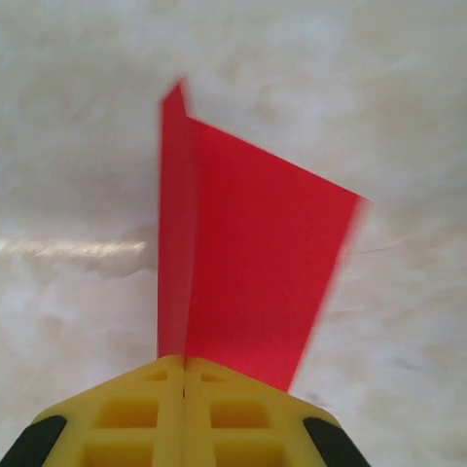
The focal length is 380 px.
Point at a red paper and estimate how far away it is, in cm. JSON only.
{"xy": [254, 228], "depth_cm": 19.7}
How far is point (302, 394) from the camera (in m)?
0.209
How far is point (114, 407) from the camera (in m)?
0.071
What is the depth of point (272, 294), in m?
0.198
